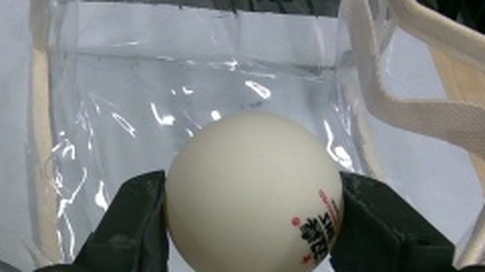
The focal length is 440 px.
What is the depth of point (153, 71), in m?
0.319
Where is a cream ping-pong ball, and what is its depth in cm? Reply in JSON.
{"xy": [252, 184], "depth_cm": 7.8}
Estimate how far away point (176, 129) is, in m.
0.307
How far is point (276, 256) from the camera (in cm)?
7.8
